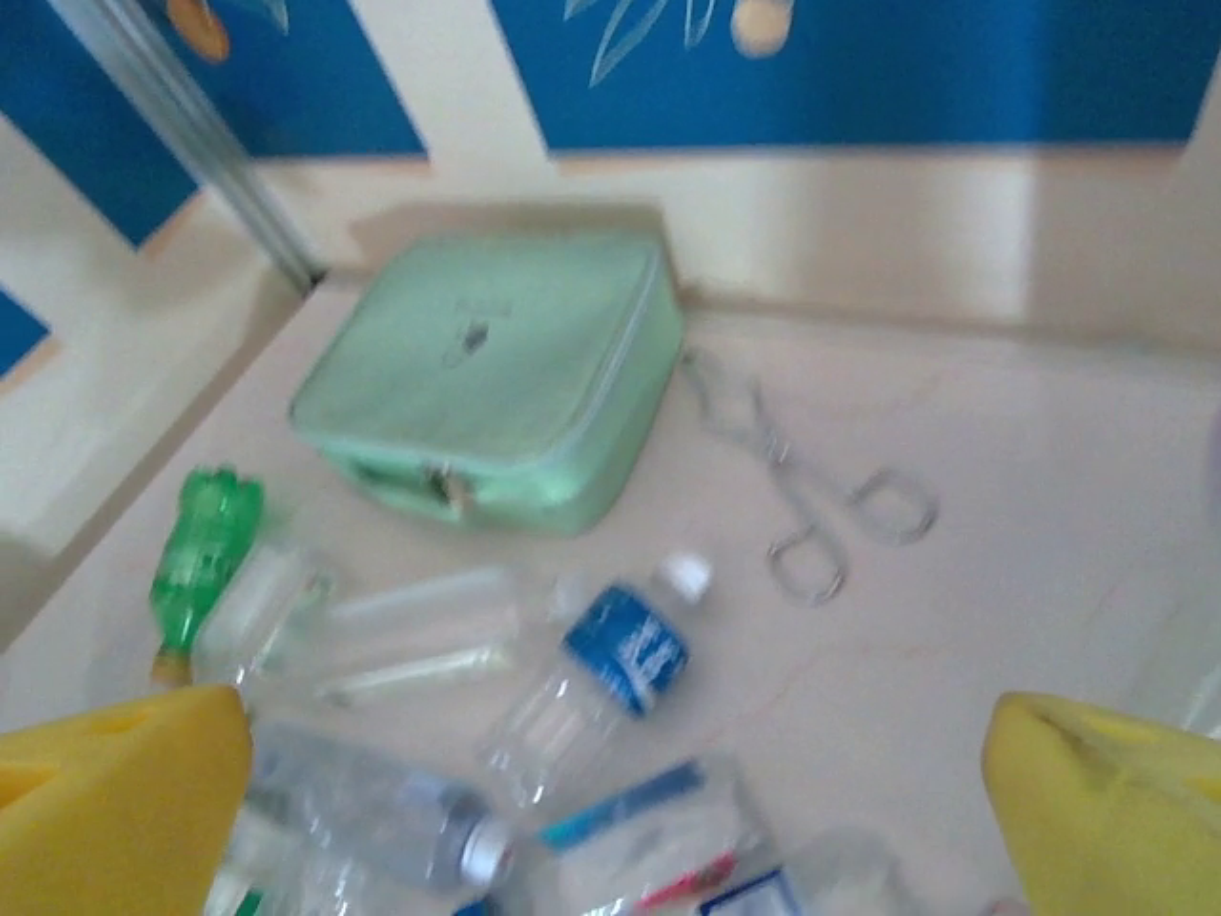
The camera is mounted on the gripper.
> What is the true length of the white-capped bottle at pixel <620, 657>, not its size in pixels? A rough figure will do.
16 cm.
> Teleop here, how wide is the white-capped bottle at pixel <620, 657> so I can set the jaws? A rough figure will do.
6 cm.
